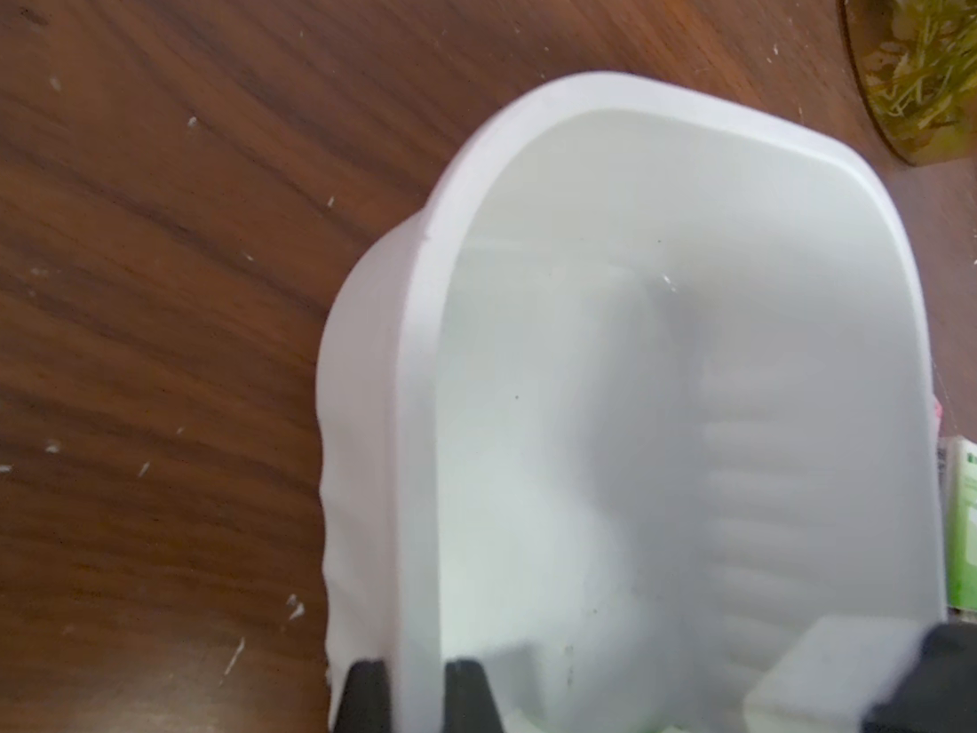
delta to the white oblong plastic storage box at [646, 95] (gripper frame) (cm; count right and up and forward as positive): (+4.0, +7.4, +5.9)
